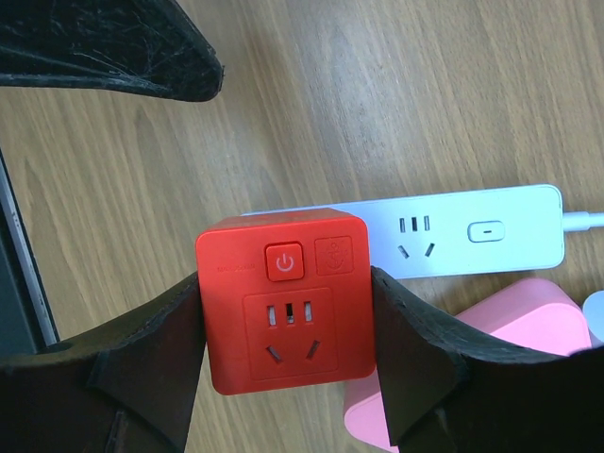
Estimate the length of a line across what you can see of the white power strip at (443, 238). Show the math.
Actual span ≈ 4.3 cm
Edge pixels: (439, 194), (447, 275)
Span in the image = √((447 - 439)² + (275 - 194)²) = 81 px
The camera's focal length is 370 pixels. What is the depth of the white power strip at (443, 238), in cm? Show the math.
Depth = focal length · actual span / span in the image = 370 · 4.3 / 81 = 19.6 cm
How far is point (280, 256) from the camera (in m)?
0.12
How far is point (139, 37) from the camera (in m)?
0.09
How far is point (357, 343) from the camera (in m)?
0.13
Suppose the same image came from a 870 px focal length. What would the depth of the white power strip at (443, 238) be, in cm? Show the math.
Depth = focal length · actual span / span in the image = 870 · 4.3 / 81 = 46.2 cm
